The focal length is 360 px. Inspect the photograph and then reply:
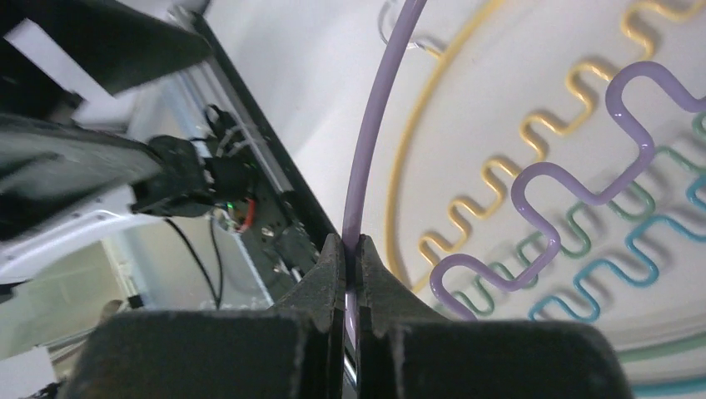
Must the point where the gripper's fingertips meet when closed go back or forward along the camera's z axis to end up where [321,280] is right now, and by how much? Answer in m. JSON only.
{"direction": "back", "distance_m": 0.056}

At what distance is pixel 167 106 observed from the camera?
59.9cm

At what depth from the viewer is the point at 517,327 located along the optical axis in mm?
33

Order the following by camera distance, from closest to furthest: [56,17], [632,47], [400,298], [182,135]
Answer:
1. [400,298]
2. [56,17]
3. [632,47]
4. [182,135]

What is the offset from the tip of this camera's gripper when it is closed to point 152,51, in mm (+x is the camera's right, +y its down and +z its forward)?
(-113, -101, 52)

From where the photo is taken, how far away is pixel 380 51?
0.361 m

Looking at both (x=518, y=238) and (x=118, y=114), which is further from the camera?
(x=118, y=114)

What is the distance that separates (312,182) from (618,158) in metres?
0.300

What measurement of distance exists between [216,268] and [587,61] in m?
0.544

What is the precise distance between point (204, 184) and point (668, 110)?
41.5 cm

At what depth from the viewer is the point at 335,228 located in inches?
16.60

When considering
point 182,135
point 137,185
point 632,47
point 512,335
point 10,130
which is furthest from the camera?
point 182,135

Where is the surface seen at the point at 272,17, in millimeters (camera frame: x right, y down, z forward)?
(-103, -226, 441)

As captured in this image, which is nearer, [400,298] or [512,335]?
[512,335]

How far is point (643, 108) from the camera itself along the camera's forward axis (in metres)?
0.246

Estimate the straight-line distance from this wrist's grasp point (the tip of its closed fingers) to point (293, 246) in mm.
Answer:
325

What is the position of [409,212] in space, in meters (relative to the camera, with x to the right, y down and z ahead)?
(0.053, 0.013, 0.363)

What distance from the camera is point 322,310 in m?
0.075

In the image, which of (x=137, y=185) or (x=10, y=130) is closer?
(x=10, y=130)

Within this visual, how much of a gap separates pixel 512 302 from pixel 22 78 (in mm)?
373

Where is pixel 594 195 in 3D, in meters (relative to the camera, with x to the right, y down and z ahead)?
(0.179, -0.003, 0.267)

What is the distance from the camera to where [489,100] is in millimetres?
305

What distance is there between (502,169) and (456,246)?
82mm

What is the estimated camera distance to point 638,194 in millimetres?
253

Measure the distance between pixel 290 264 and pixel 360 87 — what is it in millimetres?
240

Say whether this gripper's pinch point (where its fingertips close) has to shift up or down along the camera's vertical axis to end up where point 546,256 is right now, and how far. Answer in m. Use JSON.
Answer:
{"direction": "down", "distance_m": 0.029}

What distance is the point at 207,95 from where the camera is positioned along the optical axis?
0.530 meters
